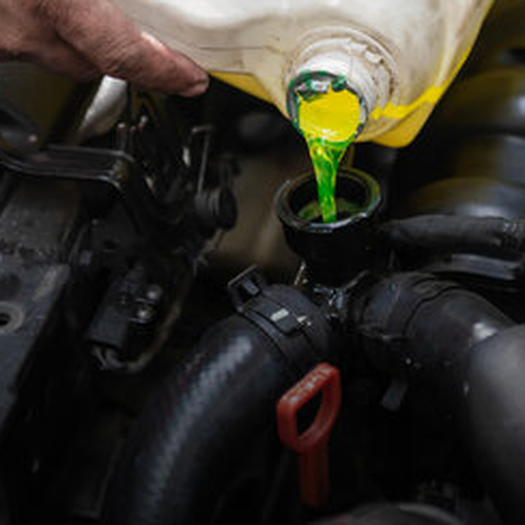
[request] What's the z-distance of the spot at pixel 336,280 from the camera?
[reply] 82 centimeters.
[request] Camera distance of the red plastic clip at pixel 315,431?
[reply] 78 centimeters.
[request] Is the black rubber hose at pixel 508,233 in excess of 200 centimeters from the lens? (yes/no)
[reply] No.
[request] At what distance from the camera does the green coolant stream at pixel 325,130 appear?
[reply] 82 centimeters.
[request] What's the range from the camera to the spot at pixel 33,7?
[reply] 81 centimeters.
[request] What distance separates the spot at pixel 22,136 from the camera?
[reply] 88 centimeters.
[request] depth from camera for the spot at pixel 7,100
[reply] 88 centimeters.
